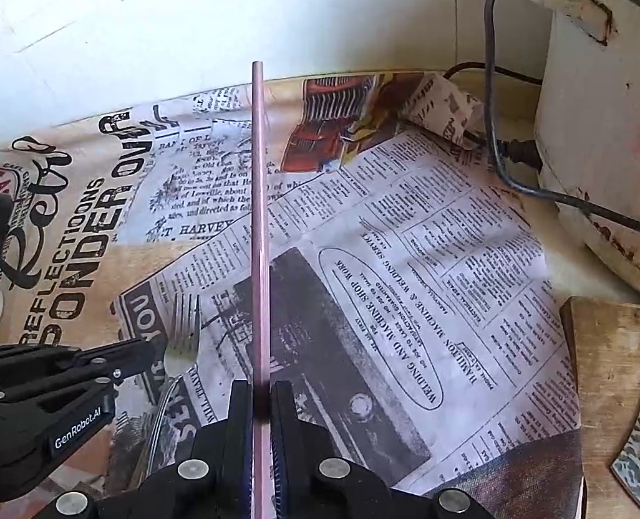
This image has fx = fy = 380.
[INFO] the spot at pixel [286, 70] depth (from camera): 35.1 cm.
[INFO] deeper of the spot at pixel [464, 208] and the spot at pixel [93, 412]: The spot at pixel [464, 208].
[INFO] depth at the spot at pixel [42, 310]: 27.9 cm.
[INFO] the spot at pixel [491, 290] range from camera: 24.4 cm.
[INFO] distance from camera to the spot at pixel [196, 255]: 29.3 cm.
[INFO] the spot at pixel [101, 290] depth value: 28.4 cm.
